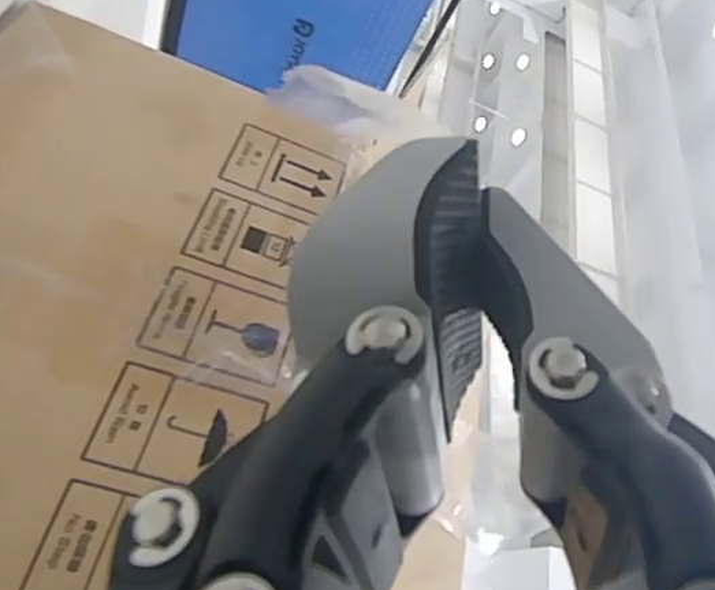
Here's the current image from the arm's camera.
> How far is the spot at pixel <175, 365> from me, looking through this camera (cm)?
It's 23.8 centimeters away.
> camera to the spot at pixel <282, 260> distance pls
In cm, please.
26.6 centimeters, roughly.
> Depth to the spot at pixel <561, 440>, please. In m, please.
Its depth is about 0.082 meters.
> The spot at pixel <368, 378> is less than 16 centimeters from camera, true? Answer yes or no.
yes
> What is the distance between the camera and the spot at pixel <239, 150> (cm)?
28.2 centimeters, roughly.
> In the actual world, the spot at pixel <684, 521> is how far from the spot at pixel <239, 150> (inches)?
About 9.7 inches, straight-line.
